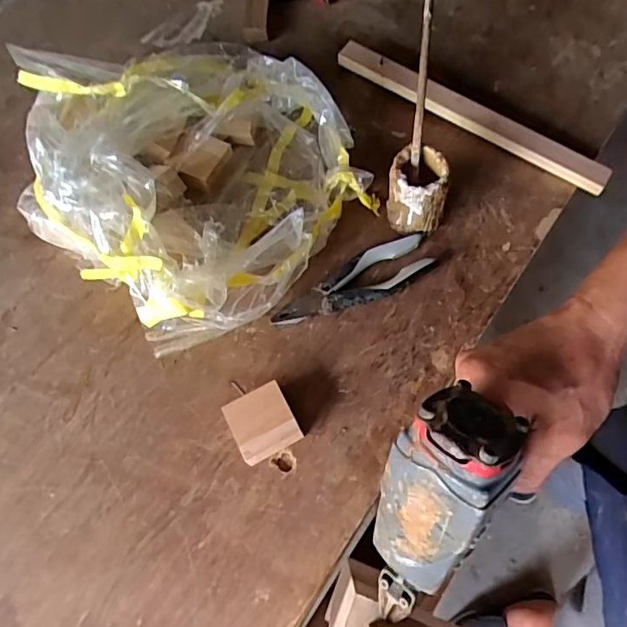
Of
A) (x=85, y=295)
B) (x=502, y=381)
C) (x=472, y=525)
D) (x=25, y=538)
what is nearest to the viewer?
(x=472, y=525)

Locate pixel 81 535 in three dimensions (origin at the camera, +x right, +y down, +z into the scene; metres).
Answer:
(-0.218, 0.210, 0.529)

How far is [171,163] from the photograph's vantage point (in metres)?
0.653

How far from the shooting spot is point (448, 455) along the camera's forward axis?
25.4 cm

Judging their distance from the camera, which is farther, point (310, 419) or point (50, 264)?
point (50, 264)

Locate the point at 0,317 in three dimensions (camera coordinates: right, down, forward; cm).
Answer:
(-34.1, 0.4, 61.8)

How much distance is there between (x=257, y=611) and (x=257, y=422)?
0.166m

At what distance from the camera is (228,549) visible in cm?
51.2

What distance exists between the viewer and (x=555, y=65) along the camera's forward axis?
696 millimetres

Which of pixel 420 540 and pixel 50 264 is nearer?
pixel 420 540

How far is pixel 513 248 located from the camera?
0.611 m

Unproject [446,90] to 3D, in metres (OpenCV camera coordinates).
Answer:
(0.168, -0.280, 0.656)

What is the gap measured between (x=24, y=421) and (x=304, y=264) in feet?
1.082

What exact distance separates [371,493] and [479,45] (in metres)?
0.609

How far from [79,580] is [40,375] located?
210mm

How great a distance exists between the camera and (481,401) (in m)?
0.280

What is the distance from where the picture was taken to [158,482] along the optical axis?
0.543m

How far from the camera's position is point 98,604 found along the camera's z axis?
50.3 centimetres

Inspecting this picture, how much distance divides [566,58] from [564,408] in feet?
1.971

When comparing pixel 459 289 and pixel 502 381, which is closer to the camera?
pixel 502 381

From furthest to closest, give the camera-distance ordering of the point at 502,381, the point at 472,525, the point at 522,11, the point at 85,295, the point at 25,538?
the point at 522,11, the point at 85,295, the point at 25,538, the point at 502,381, the point at 472,525

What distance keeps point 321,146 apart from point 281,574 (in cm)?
46.6

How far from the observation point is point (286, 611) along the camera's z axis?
487 millimetres
